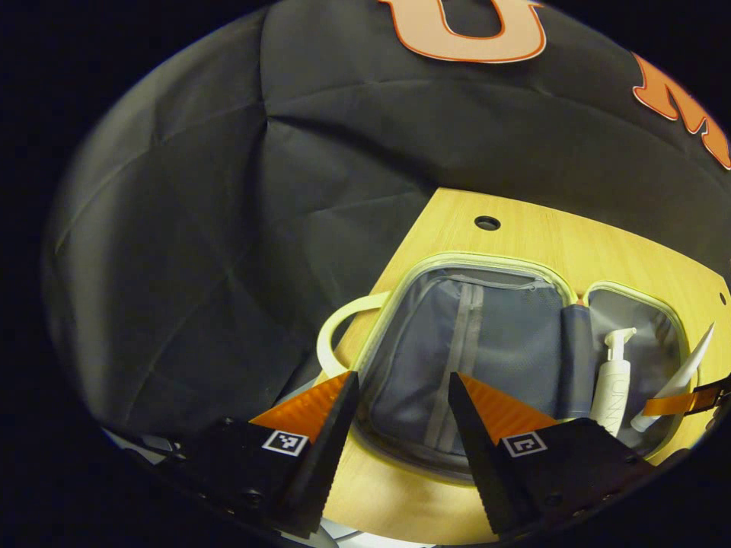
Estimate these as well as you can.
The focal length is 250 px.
sensor-to-spot at pixel x=419, y=267 distance (inches) ... 12.6
sensor-to-spot at pixel x=439, y=444 distance (inches) ... 6.9
sensor-to-spot at pixel x=421, y=350 distance (inches) ... 10.5
